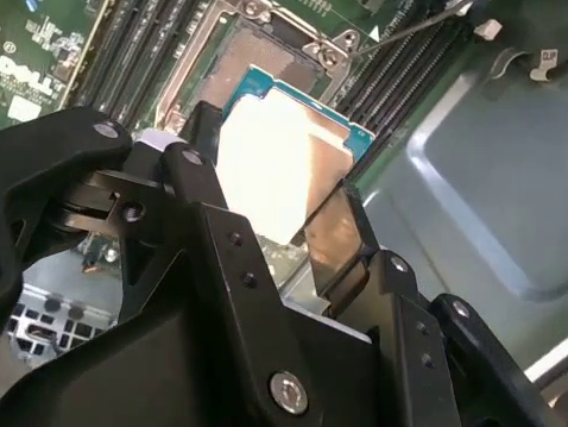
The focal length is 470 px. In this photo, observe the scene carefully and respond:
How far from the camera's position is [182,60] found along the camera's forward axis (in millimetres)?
223

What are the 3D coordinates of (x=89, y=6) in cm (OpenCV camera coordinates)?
(-8.9, -9.5, 20.5)

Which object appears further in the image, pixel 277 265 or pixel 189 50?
pixel 277 265

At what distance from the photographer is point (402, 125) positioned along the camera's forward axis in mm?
262

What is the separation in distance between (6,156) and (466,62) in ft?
0.763

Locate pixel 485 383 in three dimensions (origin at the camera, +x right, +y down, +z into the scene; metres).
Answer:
(0.042, 0.036, 0.102)

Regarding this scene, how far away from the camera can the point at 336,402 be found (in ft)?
0.253

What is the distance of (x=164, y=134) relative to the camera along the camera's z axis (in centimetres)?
12.3

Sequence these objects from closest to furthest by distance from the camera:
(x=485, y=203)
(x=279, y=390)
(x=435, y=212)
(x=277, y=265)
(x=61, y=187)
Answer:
1. (x=279, y=390)
2. (x=61, y=187)
3. (x=485, y=203)
4. (x=435, y=212)
5. (x=277, y=265)

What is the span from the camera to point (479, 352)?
0.347ft

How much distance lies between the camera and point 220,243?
8.3cm

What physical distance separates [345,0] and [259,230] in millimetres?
129

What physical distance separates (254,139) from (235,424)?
0.091m

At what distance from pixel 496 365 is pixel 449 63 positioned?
184mm

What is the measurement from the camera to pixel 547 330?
15.8 centimetres

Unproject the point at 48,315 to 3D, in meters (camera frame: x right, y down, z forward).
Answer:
(-0.159, 0.069, 0.312)

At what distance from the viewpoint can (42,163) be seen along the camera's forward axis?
80mm

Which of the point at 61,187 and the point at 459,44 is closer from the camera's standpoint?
the point at 61,187

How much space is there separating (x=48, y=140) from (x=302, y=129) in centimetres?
7.3

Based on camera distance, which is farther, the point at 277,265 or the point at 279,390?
the point at 277,265

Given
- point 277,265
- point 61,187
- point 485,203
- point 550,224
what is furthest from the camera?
point 277,265

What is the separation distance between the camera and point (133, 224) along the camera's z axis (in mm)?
101

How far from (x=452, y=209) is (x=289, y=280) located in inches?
5.01
